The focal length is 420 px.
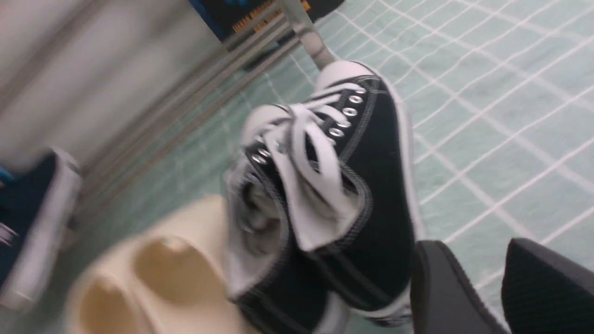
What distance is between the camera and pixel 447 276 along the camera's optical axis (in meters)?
0.095

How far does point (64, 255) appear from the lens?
69.4 centimetres

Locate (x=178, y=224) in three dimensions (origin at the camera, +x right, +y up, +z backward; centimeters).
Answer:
(-10.8, -4.9, -38.3)

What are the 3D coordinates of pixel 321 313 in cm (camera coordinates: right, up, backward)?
(1.6, -9.4, -27.8)

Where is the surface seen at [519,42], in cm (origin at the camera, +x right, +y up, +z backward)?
(19.1, 11.1, -36.4)

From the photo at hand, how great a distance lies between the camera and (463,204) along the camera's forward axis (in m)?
0.291

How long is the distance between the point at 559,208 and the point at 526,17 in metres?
0.214

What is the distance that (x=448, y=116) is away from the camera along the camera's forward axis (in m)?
0.353

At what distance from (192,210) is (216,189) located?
10.6cm

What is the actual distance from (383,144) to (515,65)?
0.138 meters

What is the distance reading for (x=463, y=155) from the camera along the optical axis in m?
0.318

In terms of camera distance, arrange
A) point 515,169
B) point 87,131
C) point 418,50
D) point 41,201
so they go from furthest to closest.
point 87,131
point 41,201
point 418,50
point 515,169

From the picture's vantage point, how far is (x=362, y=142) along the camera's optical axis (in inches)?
11.90

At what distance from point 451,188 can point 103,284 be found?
0.345 metres

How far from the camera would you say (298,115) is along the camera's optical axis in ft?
1.010

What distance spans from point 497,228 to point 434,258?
0.185m

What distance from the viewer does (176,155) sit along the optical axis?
656mm

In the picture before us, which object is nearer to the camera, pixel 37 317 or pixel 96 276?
pixel 96 276

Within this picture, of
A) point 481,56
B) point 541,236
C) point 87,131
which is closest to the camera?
point 541,236

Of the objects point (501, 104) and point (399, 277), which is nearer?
point (399, 277)

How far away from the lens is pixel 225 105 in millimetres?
656

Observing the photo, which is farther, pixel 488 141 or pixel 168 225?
pixel 168 225

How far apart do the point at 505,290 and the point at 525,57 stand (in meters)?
0.292
